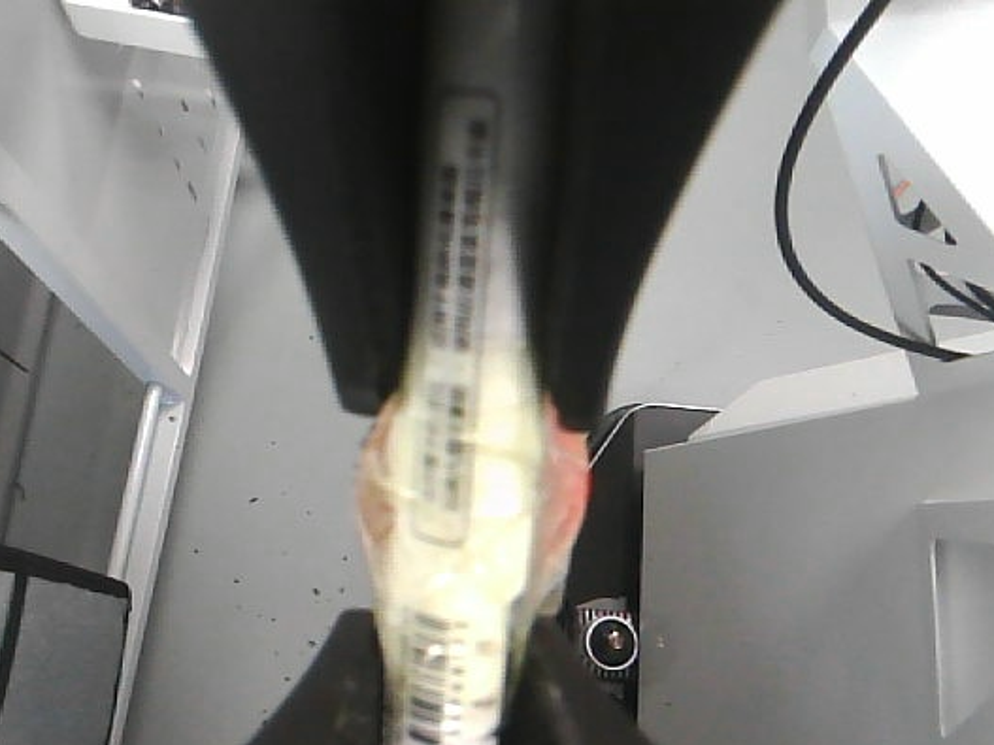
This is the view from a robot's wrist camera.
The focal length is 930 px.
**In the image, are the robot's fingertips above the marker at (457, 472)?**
no

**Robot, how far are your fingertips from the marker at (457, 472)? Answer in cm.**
3.8

